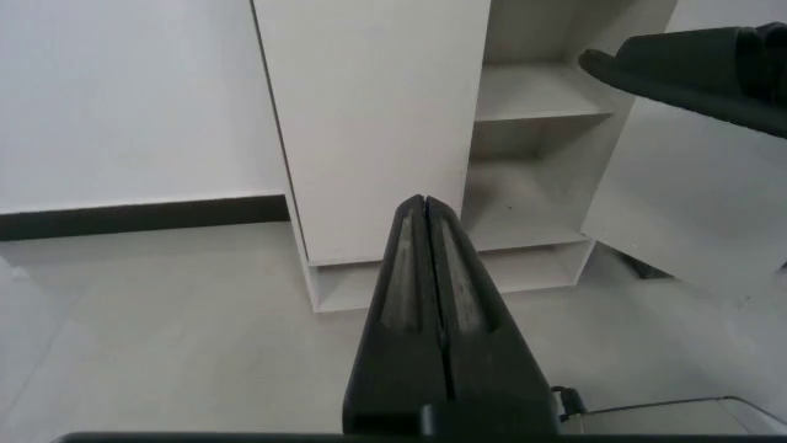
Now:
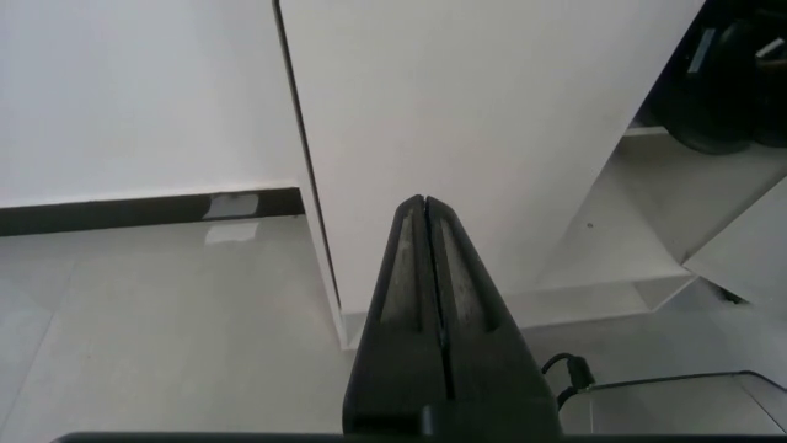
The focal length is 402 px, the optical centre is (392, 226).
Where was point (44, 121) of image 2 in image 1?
[90, 138]
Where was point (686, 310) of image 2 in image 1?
[605, 285]
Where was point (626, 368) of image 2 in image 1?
[551, 327]
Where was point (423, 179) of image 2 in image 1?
[353, 137]
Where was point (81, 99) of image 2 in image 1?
[120, 120]
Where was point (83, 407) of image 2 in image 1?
[94, 357]
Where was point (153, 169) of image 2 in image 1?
[166, 179]
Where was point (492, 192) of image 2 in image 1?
[404, 151]
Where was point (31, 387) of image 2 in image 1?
[53, 343]
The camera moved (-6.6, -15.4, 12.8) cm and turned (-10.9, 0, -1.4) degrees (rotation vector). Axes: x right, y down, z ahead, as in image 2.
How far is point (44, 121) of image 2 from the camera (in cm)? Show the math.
Match in image 1: (90, 138)
Lens distortion: small
Corrected for the turn = (90, 138) rotated by (10.9, 0, 1.4) degrees = (74, 45)
Shift in y = 45 − 121 = -76 px
Pixels from centre = 45 − 226 = -181 px
Depth = (focal length × move down − pixels from centre × move ahead) / shift = (402 × (-15.4) − (-181) × 12.8) / (-76) = (-6190.8 − (-2316.8)) / (-76) = -3874 / (-76) = 51.0 cm
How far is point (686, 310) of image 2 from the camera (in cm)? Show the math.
Match in image 1: (605, 285)
Lens distortion: small
Corrected for the turn = (605, 285) rotated by (10.9, 0, 1.4) degrees = (602, 213)
Shift in y = 213 − 310 = -97 px
Pixels from centre = 213 − 226 = -13 px
Depth = (focal length × move down − pixels from centre × move ahead) / shift = (402 × (-15.4) − (-13) × 12.8) / (-97) = (-6190.8 − (-166.4)) / (-97) = -6024.4 / (-97) = 62.1 cm
